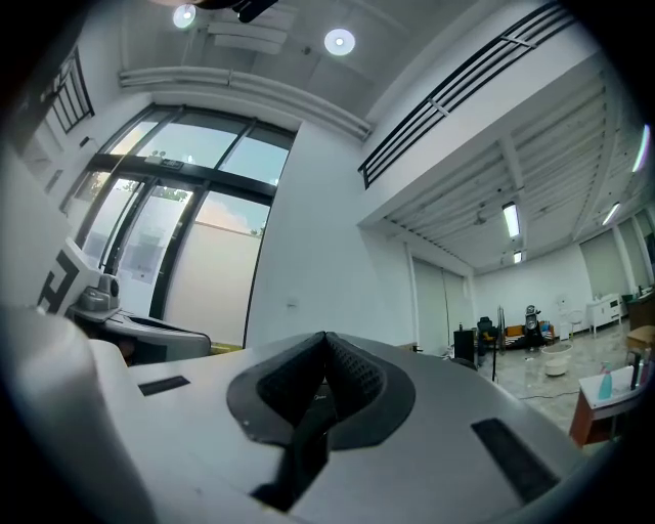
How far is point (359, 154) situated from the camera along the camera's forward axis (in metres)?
3.00

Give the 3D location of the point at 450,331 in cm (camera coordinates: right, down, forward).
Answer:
(307.1, 180.3, 305.7)

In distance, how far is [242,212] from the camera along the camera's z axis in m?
1.82

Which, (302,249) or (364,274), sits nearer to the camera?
(302,249)

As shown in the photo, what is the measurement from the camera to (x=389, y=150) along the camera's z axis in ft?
6.84

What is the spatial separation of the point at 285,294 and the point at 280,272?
217 millimetres

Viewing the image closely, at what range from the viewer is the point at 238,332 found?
1.40 m

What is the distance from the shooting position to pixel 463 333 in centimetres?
225.0

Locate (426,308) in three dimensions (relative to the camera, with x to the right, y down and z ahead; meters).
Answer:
(1.999, 1.009, 2.756)

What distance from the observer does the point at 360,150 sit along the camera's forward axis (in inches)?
120.89

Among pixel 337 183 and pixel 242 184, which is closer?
pixel 242 184

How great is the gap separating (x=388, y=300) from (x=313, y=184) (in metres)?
1.95

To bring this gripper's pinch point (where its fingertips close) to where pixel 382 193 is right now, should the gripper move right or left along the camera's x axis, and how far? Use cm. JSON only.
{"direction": "right", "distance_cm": 69.3}

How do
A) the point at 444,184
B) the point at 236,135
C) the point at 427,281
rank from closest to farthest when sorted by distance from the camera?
the point at 444,184 < the point at 236,135 < the point at 427,281

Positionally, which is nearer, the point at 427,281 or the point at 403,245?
the point at 403,245

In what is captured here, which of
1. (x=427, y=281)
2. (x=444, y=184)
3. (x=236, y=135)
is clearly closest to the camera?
(x=444, y=184)

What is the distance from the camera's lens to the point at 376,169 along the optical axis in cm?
230.2

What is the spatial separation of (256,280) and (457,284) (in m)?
5.38

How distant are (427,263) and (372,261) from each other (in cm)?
204.1

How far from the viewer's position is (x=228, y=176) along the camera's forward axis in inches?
68.07

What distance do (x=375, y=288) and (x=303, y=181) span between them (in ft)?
5.75

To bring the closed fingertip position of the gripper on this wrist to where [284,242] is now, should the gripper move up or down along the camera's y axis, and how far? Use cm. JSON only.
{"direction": "up", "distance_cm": 23.3}

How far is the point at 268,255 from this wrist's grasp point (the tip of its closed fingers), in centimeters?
150.4

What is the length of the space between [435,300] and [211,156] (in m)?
5.01

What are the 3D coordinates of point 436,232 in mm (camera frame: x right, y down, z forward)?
(2141, -513, 2663)

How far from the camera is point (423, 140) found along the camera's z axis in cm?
127.6

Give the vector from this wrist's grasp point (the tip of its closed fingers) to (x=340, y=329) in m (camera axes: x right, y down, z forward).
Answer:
(0.146, 0.716, 1.500)
